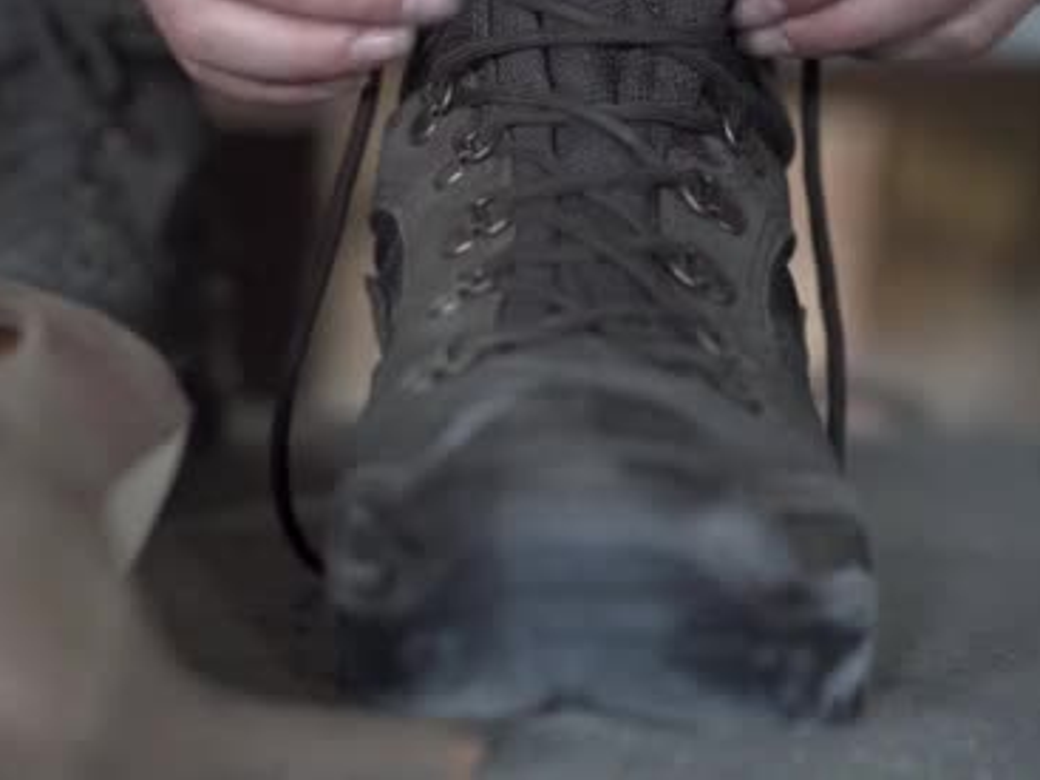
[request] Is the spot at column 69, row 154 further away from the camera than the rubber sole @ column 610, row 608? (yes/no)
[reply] Yes.
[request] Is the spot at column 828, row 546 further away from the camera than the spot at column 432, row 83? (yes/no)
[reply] No.
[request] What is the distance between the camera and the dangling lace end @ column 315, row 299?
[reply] 725 millimetres.
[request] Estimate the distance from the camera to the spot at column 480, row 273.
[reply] 661 millimetres.
